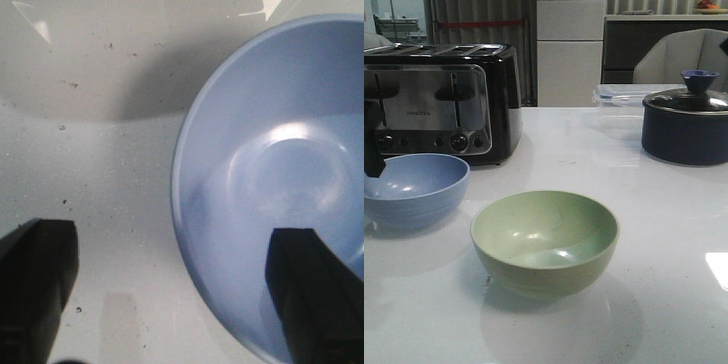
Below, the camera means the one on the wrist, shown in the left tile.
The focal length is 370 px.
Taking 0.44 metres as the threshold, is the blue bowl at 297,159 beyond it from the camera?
No.
